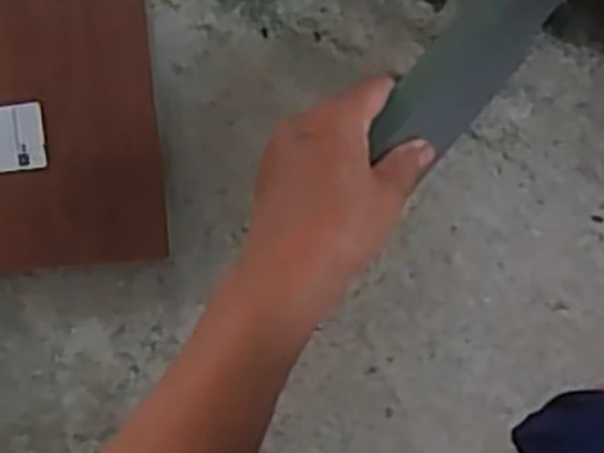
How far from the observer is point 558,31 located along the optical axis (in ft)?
1.906

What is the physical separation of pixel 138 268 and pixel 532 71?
264mm

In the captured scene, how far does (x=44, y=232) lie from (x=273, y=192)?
0.689 ft

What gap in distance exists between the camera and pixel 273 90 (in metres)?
0.603

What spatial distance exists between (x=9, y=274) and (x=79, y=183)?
0.080 meters

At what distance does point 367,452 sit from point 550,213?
0.179 meters

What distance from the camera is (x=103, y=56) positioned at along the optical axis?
584 mm

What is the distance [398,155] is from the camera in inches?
19.17

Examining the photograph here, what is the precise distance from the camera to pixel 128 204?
23.63 inches

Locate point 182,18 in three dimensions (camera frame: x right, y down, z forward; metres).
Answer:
(-0.074, -0.130, 0.605)

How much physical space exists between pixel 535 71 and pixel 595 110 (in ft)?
0.136

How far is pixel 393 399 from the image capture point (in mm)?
605

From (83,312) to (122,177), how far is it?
9.1 centimetres

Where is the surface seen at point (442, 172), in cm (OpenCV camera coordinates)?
(8.4, -3.3, 59.8)

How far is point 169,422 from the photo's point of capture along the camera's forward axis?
0.371 metres

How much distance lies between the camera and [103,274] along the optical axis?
612 millimetres

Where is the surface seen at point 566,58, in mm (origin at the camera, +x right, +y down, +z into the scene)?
(154, -99, 582)

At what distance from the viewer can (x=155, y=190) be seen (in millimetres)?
598
